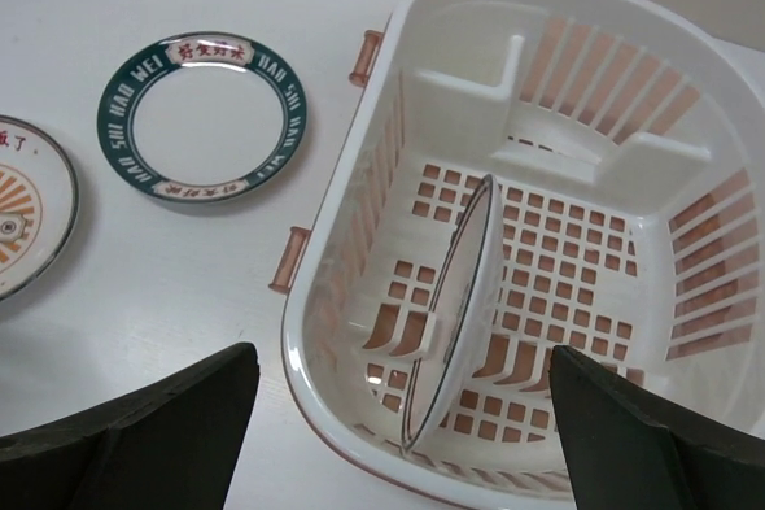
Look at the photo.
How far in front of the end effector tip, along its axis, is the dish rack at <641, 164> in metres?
0.303
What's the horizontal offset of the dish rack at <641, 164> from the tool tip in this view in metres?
right 0.203
